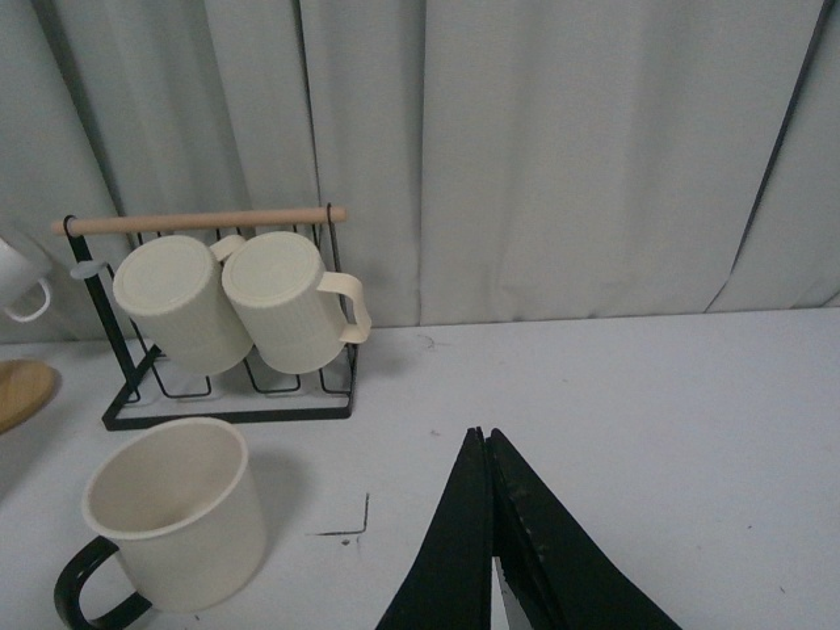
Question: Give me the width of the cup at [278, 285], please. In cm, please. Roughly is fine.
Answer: roughly 8 cm

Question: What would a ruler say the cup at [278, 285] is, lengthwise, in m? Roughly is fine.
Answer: Estimated 0.11 m.

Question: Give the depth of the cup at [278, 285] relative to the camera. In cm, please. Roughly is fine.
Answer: 38 cm, roughly.

